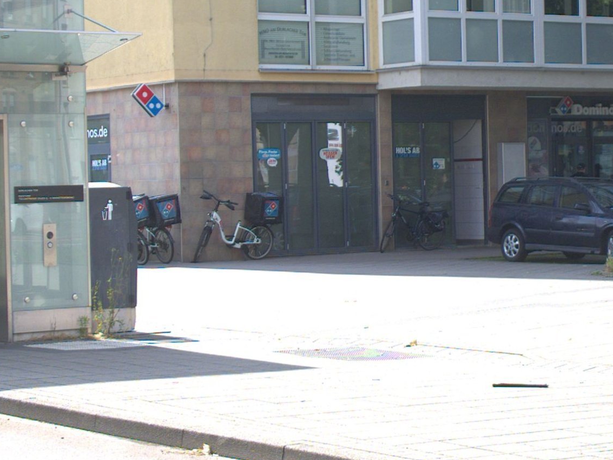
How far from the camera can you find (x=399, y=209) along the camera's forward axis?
36.1 m

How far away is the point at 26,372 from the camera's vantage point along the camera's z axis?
15.0m

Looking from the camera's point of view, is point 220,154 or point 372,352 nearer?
point 372,352

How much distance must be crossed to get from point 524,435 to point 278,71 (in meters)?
23.9

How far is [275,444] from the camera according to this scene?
1086 cm

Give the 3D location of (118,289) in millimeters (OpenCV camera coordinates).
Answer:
(-1882, 586, 18551)

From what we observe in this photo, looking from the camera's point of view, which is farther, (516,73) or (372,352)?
(516,73)

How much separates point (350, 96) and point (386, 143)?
1.24m

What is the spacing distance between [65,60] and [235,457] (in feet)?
25.8

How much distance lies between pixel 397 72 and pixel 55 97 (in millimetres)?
18504

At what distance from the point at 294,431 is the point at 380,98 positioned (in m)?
24.9

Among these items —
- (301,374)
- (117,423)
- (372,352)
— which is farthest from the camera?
(372,352)

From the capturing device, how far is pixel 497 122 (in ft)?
124

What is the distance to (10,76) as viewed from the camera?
57.5ft

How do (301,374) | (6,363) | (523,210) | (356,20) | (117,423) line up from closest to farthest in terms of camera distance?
1. (117,423)
2. (301,374)
3. (6,363)
4. (523,210)
5. (356,20)

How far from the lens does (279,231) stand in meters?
34.1

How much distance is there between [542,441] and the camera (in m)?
10.8

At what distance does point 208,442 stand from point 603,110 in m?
29.2

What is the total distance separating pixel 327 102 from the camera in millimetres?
35344

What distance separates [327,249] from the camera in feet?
116

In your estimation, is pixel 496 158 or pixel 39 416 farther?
pixel 496 158

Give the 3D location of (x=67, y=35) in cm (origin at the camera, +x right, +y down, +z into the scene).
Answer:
(-231, -187, 1789)

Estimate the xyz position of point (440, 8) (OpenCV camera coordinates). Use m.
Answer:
(2.52, -4.14, 34.89)
